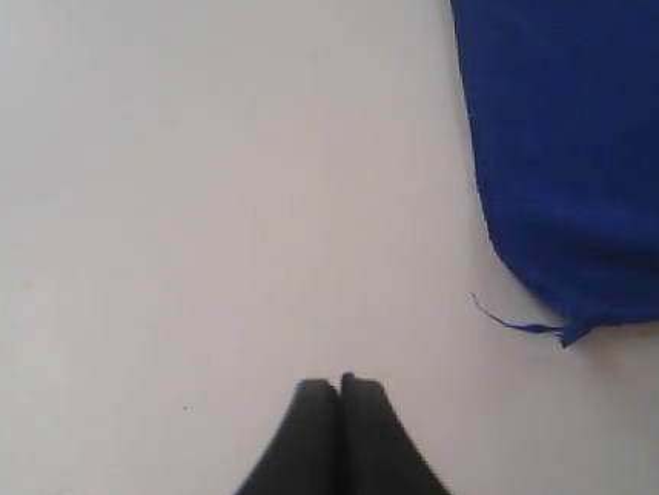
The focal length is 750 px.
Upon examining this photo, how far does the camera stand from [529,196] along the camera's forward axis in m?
0.344

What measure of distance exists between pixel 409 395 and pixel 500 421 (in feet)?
0.132

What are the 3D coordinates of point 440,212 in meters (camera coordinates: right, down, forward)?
(0.051, -0.016, 0.349)

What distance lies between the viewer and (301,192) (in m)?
0.349

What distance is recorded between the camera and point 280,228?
34.4 cm

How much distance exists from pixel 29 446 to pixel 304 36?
0.222 meters

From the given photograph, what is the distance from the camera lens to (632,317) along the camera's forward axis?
1.093ft

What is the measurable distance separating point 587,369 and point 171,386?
181mm

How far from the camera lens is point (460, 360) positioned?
0.334 m

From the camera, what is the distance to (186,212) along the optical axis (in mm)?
343

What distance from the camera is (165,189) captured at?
345 millimetres

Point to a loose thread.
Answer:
(538, 328)

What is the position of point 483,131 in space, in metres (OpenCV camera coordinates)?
(0.072, -0.054, 0.354)

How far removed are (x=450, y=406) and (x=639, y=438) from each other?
3.22 inches

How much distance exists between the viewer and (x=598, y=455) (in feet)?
1.072
